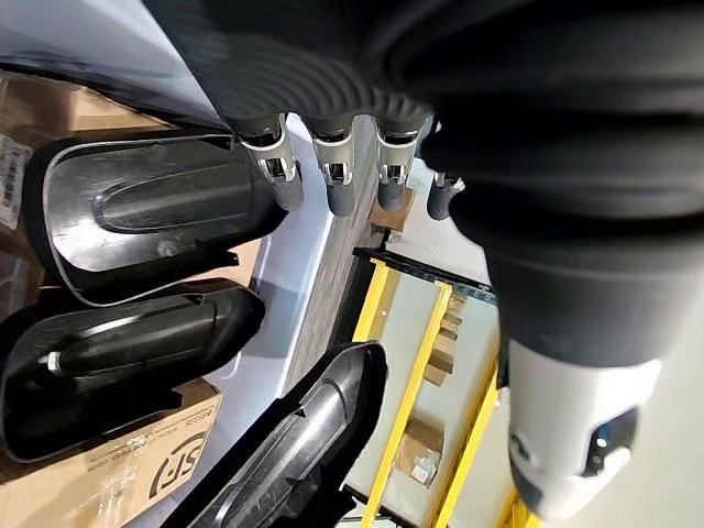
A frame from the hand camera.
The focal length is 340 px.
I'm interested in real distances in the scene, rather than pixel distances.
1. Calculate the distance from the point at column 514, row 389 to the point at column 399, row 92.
About 6 cm.
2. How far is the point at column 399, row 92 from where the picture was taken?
About 7 cm.
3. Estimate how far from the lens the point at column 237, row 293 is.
About 50 cm.
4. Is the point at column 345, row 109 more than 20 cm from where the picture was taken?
No.
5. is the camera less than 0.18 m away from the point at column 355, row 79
Yes.
